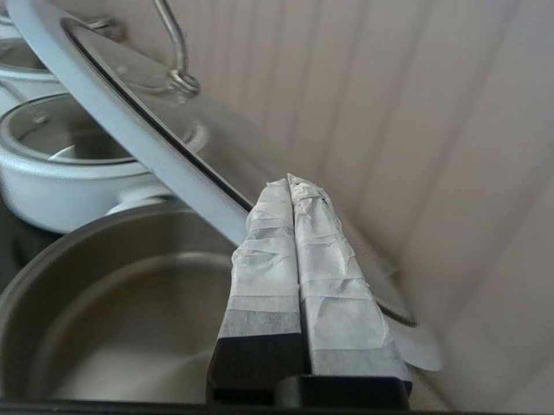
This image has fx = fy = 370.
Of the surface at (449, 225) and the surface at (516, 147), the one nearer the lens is the surface at (516, 147).
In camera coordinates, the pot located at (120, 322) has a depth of 384 mm.
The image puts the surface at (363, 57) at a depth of 412 mm.
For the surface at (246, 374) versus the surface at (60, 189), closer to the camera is the surface at (246, 374).
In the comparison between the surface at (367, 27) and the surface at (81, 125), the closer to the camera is the surface at (367, 27).
